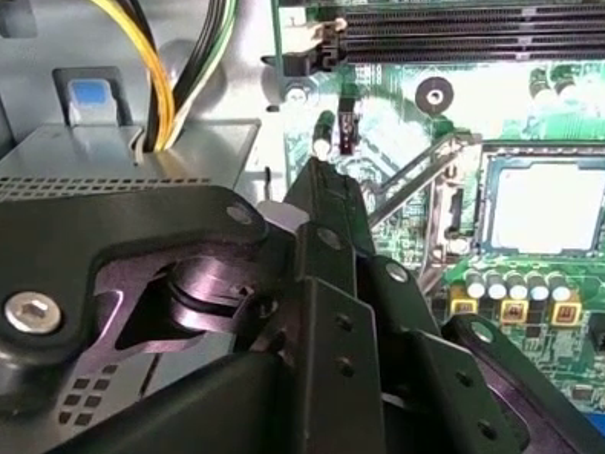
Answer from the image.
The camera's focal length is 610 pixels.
In this photo, does the spot at pixel (480, 26) lie less than 120 mm from the point the shot was taken from?
No
How far does the camera sit from the spot at pixel (406, 151)?
204 mm
What's the distance from my viewpoint to the spot at pixel (300, 72)?
173 mm
The spot at pixel (348, 69) is how far from the camera?
191 mm
